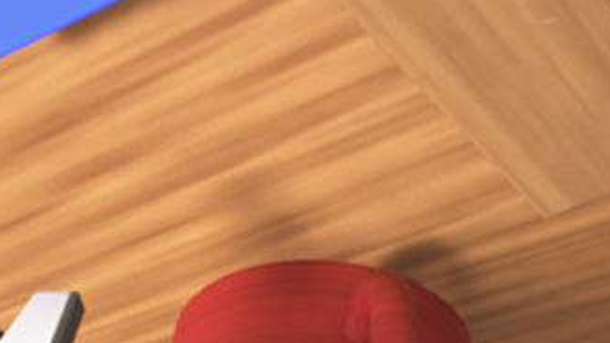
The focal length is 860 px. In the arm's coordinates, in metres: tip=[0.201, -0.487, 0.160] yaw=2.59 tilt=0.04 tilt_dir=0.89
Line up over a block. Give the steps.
Block: at (508, 15)
Where the gripper would land: (405, 63)
Offset right in the image ≈ 0.018 m
Offset up in the image ≈ 0.028 m
Image right, in the arm's axes = (cos(yaw), sin(yaw)) = (cos(2.59), sin(2.59)) = (-0.852, 0.524)
Image up, in the arm's axes = (-sin(yaw), cos(yaw)) = (-0.524, -0.852)
Move = offset right × image right + offset up × image up = 0.018 × (-0.852, 0.524) + 0.028 × (-0.524, -0.852) = (-0.030, -0.014) m
New position = tip + move = (0.201, -0.487) + (-0.030, -0.014) = (0.171, -0.501) m
Distance to move = √((-0.030)² + (-0.014)²) = 0.033 m
Lined up already (within 0.02 m)? 0.033 ≥ 0.02, so no
